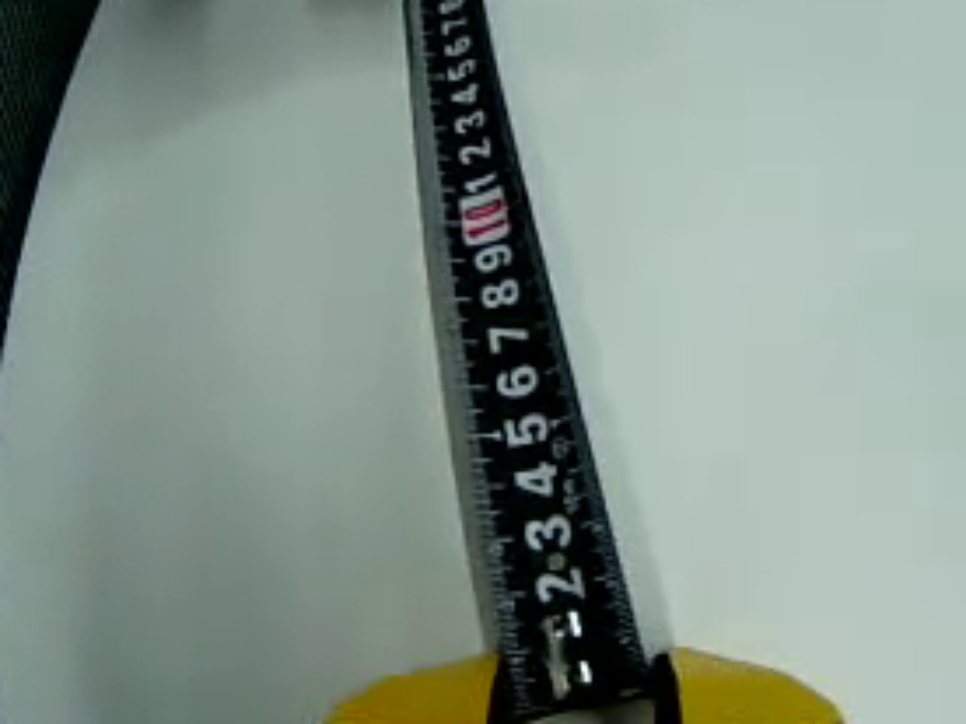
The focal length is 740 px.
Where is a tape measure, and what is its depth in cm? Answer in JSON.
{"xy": [544, 543], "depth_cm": 12.4}
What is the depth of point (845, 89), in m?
0.19
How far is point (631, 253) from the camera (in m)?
0.17
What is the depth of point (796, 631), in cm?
12.8
